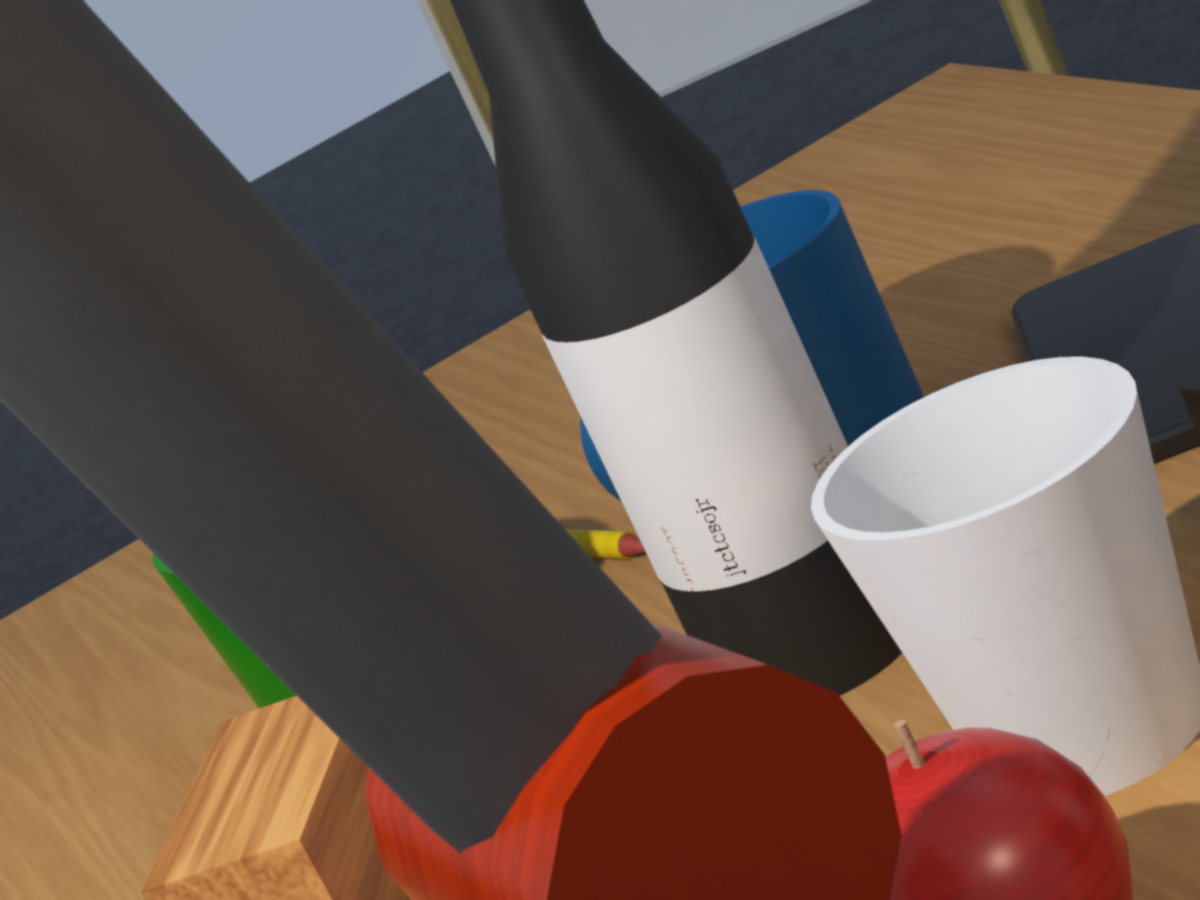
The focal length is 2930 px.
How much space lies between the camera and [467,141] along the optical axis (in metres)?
4.812

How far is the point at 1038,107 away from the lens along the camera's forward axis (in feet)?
3.695

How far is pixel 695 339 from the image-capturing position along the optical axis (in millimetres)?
729

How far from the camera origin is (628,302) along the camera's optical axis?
2.375 ft

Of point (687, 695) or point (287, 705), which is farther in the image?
point (287, 705)

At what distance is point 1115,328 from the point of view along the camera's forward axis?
2.890 ft

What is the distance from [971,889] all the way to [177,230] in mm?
230

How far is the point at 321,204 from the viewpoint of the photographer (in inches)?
191.12

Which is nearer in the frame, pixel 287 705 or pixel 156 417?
pixel 156 417

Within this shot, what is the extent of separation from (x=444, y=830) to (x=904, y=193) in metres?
0.664

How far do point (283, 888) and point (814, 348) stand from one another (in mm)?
251

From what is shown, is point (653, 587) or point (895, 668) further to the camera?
point (653, 587)

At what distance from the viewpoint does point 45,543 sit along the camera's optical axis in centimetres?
385.4

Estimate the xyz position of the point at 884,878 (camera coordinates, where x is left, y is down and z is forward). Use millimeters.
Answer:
(-47, 70, 479)

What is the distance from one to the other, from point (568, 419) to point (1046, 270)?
0.591 ft

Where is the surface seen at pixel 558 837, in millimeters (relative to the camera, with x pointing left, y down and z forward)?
(6, 59, 449)

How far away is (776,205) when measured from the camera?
0.908 meters
